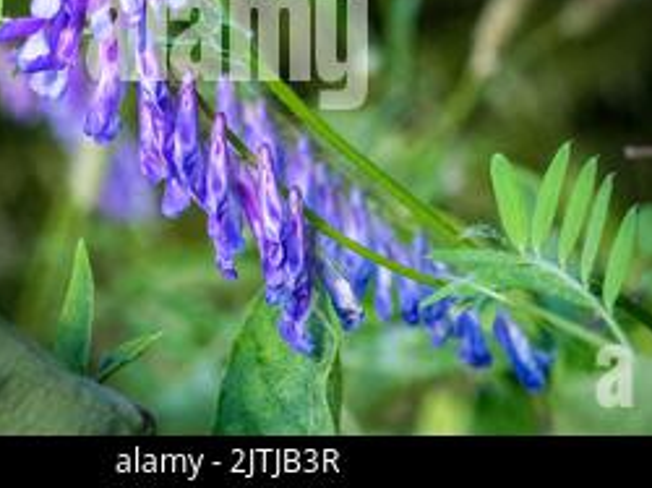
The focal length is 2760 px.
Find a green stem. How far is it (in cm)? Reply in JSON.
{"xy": [329, 134], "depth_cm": 24.8}
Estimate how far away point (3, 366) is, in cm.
23.5
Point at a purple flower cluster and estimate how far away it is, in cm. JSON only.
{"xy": [170, 121], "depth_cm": 25.1}
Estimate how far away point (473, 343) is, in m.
0.279
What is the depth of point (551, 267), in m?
0.255
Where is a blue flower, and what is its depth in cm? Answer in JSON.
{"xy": [522, 353], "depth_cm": 28.0}
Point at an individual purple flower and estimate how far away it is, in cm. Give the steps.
Location: (296, 277)
Opposite edges: (296, 189), (298, 350)
Apparent size = sqrt((298 - 296)^2 + (350 - 189)^2) = 161 px
Actual size: about 1.5 cm
Distance = focal length * actual size / apparent size = 2760 * 1.5 / 161 = 25.7 cm
